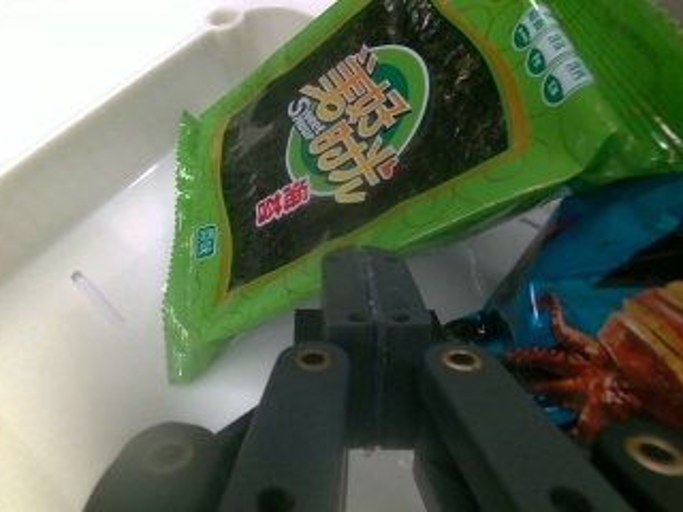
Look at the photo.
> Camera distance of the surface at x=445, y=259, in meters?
I'd estimate 0.16 meters.
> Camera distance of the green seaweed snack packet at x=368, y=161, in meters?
I'd estimate 0.13 meters.
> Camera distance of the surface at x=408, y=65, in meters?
I'd estimate 0.13 meters.
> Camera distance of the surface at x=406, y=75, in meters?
I'd estimate 0.13 meters.
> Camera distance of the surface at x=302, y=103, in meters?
I'd estimate 0.15 meters.
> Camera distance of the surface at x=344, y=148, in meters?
I'd estimate 0.13 meters.
